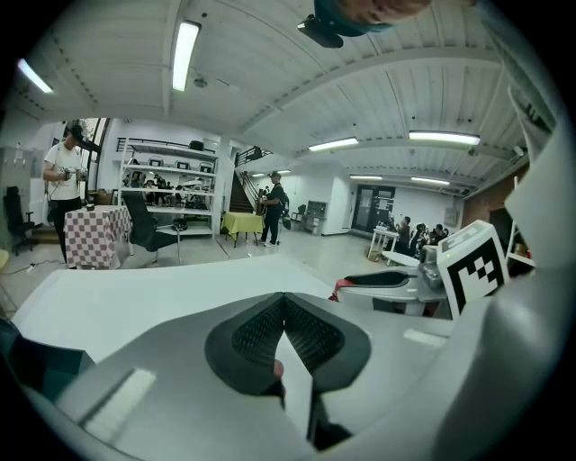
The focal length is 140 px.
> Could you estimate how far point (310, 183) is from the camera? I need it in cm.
528.5 centimetres
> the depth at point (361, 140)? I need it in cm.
273.9 centimetres
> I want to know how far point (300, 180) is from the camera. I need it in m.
5.546 metres
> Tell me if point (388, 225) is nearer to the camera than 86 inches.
Nope
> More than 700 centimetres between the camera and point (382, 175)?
Nope
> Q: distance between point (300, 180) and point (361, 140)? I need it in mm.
3068 millimetres
